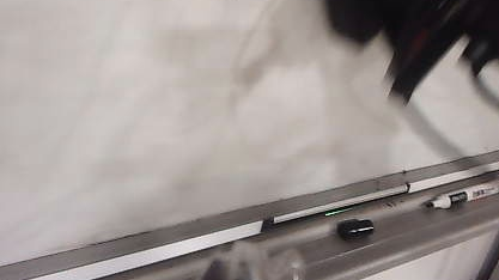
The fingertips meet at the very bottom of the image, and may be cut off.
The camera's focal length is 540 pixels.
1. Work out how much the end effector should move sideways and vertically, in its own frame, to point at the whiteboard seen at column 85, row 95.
left by 0.11 metres / down by 0.10 metres
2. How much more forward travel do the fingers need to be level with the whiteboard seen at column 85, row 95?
0.22 metres
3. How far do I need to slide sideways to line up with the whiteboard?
left by 0.11 metres
